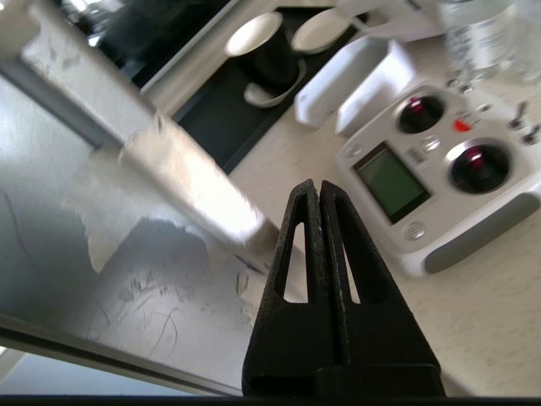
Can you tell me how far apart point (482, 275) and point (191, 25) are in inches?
30.76

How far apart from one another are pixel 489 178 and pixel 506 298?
101 millimetres

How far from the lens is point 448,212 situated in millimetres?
301

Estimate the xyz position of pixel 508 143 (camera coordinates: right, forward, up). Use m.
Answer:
(0.203, 0.299, 0.051)

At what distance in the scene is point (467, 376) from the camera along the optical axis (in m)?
0.273

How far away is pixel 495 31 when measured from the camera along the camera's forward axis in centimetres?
36.4

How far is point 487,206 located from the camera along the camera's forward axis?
28.8cm

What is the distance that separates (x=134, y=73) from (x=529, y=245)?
772 millimetres

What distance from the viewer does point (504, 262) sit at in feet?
0.998

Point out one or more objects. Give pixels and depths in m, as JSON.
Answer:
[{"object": "white remote controller", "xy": [448, 170], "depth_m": 0.318}]

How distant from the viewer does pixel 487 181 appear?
29.6cm

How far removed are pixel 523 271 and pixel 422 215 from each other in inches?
3.70

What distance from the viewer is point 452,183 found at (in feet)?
1.018

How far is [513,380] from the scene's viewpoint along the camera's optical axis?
258 millimetres

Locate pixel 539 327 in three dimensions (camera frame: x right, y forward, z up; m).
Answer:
(0.208, 0.268, -0.096)
